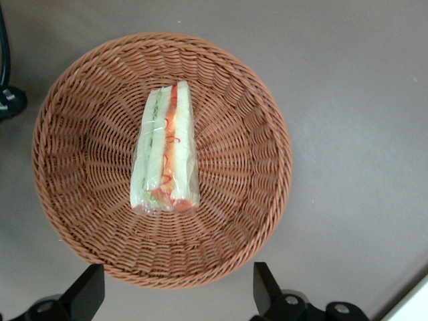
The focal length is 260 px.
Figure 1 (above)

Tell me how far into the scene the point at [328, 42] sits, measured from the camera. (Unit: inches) 12.3 in.
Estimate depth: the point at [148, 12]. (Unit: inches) 12.2 in.
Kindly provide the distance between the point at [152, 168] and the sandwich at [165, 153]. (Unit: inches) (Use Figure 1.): 0.8 in.
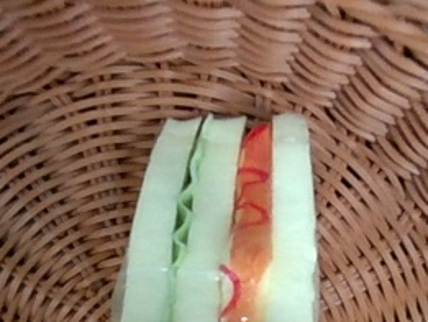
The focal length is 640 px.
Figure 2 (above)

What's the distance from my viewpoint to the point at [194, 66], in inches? 8.5 in.
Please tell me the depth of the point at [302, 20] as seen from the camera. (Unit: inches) 7.3 in.
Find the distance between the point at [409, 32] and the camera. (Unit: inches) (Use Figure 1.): 12.2 in.
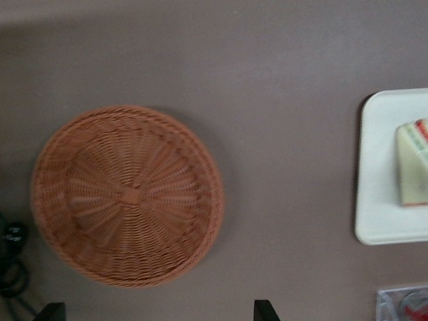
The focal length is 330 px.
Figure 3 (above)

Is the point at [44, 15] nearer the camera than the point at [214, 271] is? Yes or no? Yes.
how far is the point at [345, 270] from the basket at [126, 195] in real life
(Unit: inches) 16.4 in.
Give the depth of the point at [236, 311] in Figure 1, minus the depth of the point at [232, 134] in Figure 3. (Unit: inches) -6.2 in.
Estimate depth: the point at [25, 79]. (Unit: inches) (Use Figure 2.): 8.3 in.
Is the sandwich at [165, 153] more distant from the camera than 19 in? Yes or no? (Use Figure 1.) No.
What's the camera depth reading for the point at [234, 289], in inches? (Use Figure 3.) 23.2 in.
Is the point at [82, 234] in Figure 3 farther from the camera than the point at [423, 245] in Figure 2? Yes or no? Yes.
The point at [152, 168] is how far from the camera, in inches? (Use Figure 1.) 9.0 in.
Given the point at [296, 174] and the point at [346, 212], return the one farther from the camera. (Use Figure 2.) The point at [346, 212].
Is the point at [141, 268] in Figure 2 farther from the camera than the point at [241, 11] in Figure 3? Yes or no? No.
